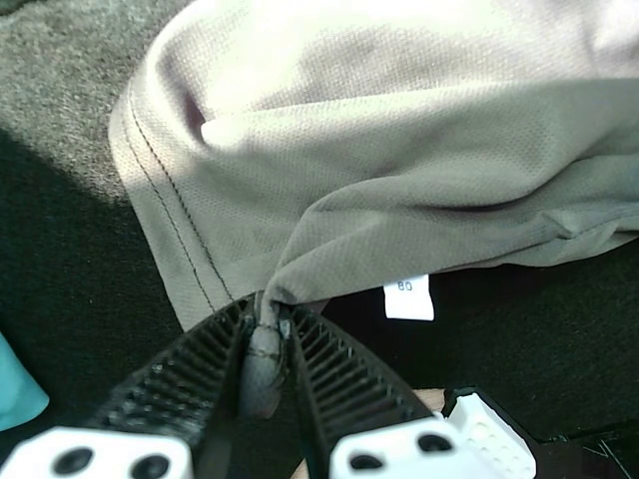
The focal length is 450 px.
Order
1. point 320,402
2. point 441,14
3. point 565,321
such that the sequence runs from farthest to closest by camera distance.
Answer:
point 565,321, point 441,14, point 320,402

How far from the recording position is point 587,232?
0.540ft

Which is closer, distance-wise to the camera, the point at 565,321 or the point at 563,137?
the point at 563,137

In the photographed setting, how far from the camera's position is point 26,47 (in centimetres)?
16.4

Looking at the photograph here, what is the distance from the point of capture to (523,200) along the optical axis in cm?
15.8

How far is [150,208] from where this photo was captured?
0.168 metres

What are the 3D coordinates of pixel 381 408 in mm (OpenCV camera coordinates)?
(14, 34, 88)

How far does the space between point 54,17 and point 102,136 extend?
43 millimetres

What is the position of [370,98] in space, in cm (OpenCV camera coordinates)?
(2.0, -4.3, 14.4)

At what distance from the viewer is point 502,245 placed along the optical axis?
158mm

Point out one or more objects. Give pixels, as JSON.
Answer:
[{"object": "small white label", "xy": [407, 296]}]

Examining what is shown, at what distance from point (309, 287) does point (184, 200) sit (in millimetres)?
59

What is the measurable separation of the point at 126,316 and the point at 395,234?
0.131 meters

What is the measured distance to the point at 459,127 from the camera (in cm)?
14.3

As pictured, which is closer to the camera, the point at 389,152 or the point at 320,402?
the point at 320,402

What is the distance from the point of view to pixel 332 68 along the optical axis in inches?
5.65

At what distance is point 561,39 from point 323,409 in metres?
0.133

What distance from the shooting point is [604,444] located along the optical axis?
225 millimetres
